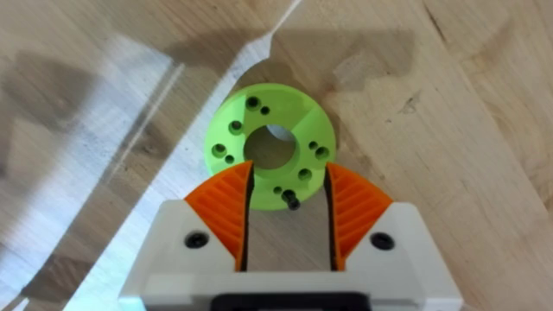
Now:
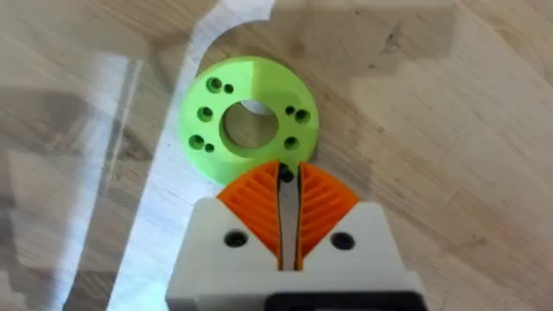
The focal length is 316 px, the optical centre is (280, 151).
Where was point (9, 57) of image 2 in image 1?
[49, 27]
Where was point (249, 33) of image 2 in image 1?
[291, 65]
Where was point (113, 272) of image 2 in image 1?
[90, 262]
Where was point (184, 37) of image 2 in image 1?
[231, 54]
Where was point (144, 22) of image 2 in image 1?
[197, 31]
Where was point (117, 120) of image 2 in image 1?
[143, 114]
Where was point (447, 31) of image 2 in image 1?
[455, 107]
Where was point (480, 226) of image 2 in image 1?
hidden
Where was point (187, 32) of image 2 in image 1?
[235, 50]
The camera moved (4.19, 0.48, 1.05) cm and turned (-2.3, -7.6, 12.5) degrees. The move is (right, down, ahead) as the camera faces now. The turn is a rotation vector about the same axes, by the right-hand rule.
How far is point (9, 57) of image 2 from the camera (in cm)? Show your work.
Match in image 1: (49, 27)
Lens distortion: small
Corrected for the turn = (49, 27) rotated by (2.3, 7.6, -12.5) degrees = (85, 69)
Parallax in x = 85 - 9 = 76 px
Pixels from centre = 85 - 280 = -195 px
Depth = (focal length × move right - pixels from centre × move ahead) / parallax = (316 × 4.19 - (-195) × 1.05) / 76 = (1324.04 - (-204.75)) / 76 = 1528.79 / 76 = 20.1 cm
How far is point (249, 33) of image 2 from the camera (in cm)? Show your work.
Match in image 1: (291, 65)
Lens distortion: small
Corrected for the turn = (291, 65) rotated by (2.3, 7.6, -12.5) degrees = (313, 45)
Parallax in x = 313 - 249 = 64 px
Pixels from centre = 313 - 280 = 33 px
Depth = (focal length × move right - pixels from centre × move ahead) / parallax = (316 × 4.19 - 33 × 1.05) / 64 = (1324.04 - 34.65) / 64 = 1289.39 / 64 = 20.1 cm
